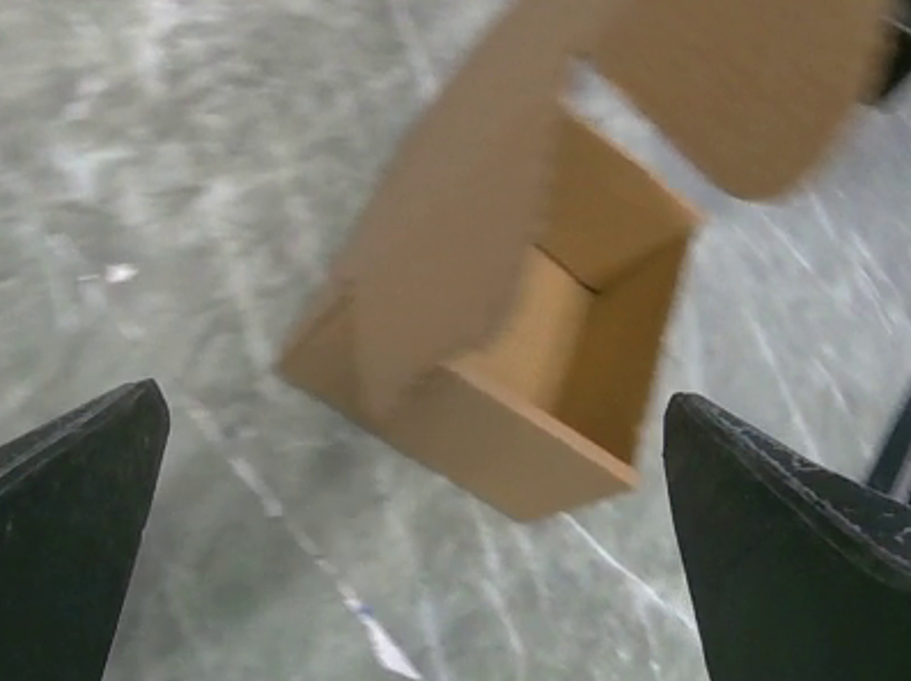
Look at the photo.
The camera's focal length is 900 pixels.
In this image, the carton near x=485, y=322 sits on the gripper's right.
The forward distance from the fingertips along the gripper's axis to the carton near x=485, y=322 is 0.028 metres.
